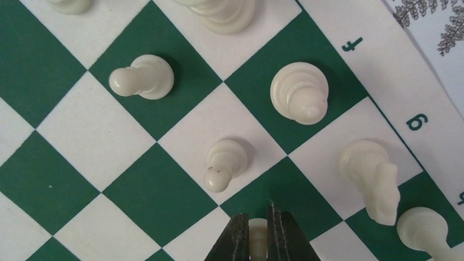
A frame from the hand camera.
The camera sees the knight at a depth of 7.9 cm.
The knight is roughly 1.5 cm across.
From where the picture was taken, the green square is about 10.6 cm away.
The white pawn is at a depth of 9.1 cm.
